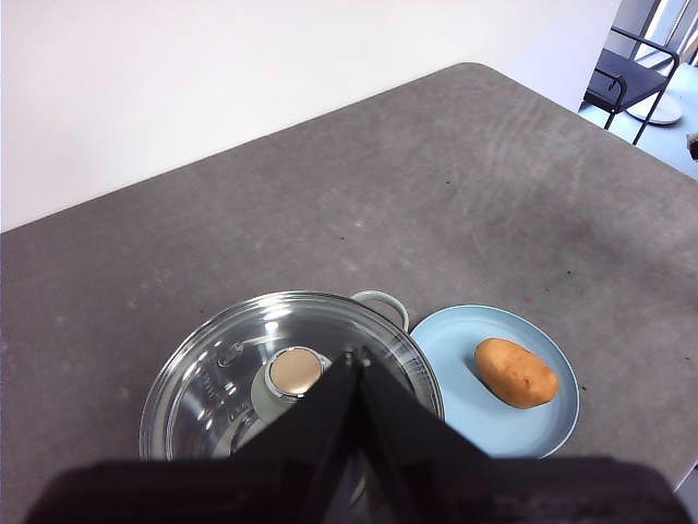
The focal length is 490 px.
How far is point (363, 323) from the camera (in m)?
0.483
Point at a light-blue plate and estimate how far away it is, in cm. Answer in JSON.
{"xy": [503, 430], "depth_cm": 54.4}
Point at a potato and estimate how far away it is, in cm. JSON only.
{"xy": [515, 373], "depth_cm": 53.3}
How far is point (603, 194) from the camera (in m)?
0.840
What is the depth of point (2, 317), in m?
0.617
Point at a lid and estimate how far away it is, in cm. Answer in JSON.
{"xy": [263, 332], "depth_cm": 48.1}
